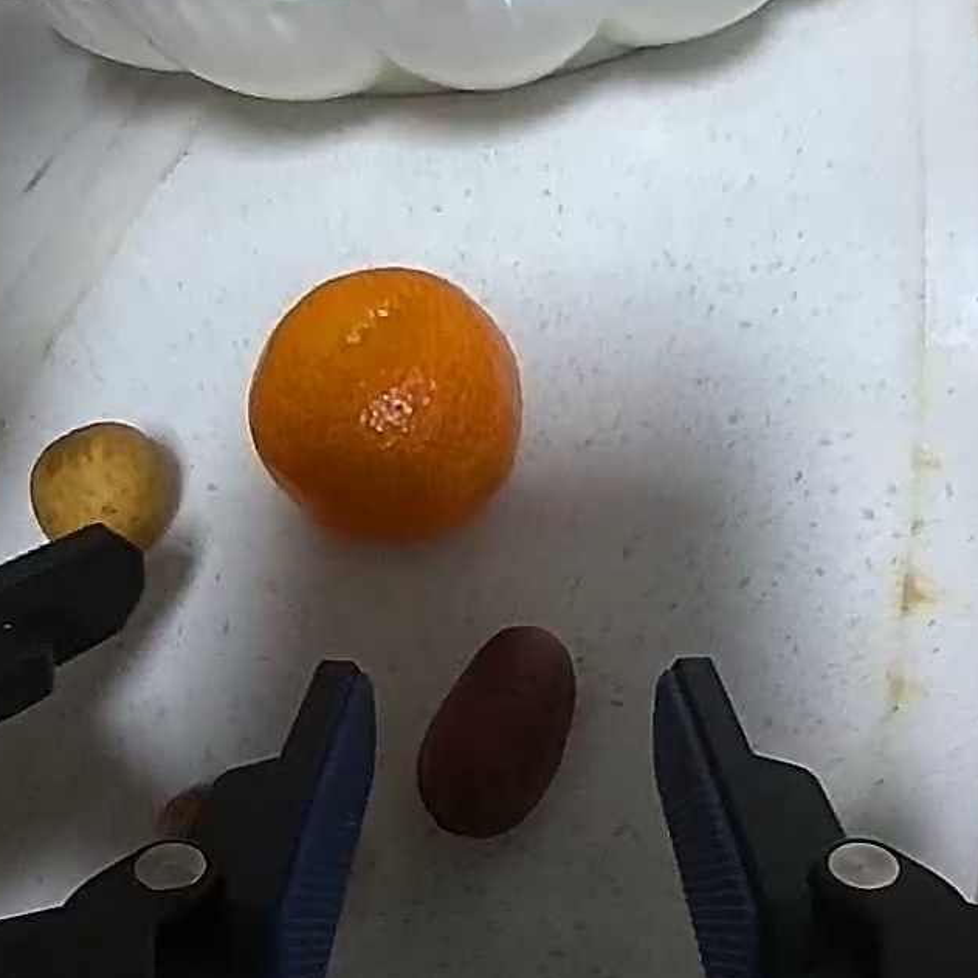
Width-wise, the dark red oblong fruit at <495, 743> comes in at 1.9 centimeters.
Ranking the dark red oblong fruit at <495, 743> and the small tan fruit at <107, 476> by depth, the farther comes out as the small tan fruit.
